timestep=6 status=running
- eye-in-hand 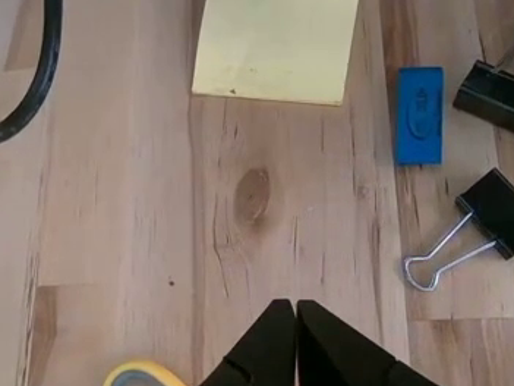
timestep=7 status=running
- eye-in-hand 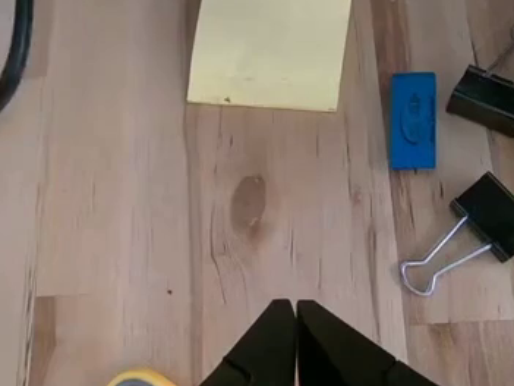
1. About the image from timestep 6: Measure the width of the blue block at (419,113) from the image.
1.9 cm
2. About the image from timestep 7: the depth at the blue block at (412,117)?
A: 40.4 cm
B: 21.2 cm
B: 21.2 cm
